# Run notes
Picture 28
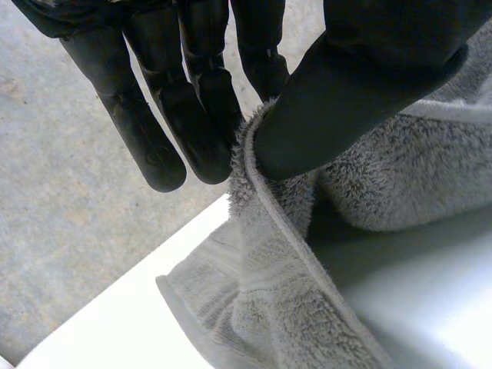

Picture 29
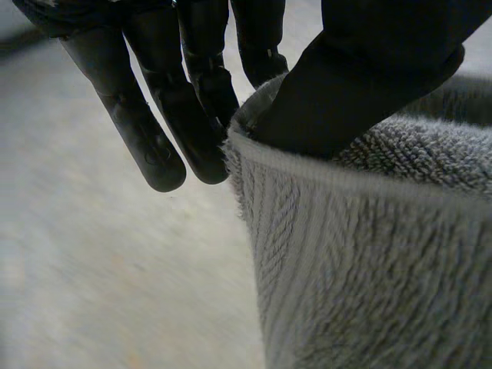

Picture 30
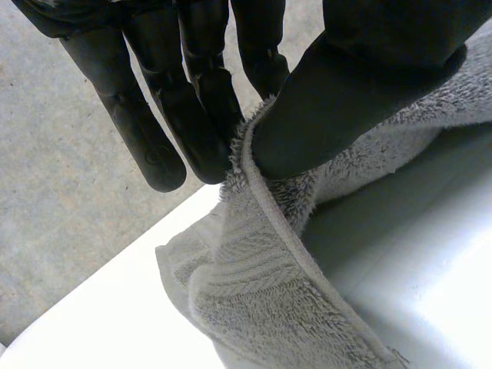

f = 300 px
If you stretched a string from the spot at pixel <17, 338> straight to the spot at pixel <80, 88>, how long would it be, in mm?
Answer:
around 495 millimeters
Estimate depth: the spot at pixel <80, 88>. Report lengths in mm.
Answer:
around 591 millimeters
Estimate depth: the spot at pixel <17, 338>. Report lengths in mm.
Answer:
around 572 millimeters
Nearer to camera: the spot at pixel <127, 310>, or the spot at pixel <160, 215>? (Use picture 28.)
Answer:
the spot at pixel <127, 310>
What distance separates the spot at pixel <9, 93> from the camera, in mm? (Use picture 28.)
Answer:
around 544 millimeters
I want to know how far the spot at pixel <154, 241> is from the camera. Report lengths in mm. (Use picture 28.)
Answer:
around 647 millimeters
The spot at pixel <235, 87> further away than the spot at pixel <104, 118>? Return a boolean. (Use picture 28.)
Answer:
true
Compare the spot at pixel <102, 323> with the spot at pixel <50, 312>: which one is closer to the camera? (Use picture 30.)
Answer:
the spot at pixel <102, 323>
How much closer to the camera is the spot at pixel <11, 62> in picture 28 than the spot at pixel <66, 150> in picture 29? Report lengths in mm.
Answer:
207 millimeters
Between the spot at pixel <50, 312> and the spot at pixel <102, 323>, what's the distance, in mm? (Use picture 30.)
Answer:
around 268 millimeters
